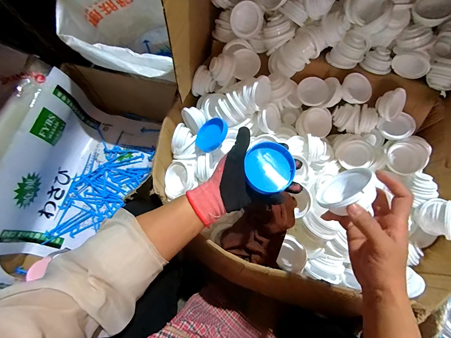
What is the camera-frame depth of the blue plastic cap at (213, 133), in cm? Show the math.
Edge pixels: (223, 120), (200, 150)
Physical size across the view ≈ 8.4 cm
Apparent size = √((223 - 200)² + (150 - 120)²) = 38 px
Focal length ≈ 230 px
Distance from the camera = focal length · physical size / apparent size = 230 · 8.4 / 38 = 50.8 cm
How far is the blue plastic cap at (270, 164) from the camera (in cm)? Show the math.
Edge pixels: (269, 141), (269, 195)
Physical size across the view ≈ 8.3 cm
Apparent size = 195 - 141 = 54 px
Distance from the camera = focal length · physical size / apparent size = 230 · 8.3 / 54 = 35.4 cm
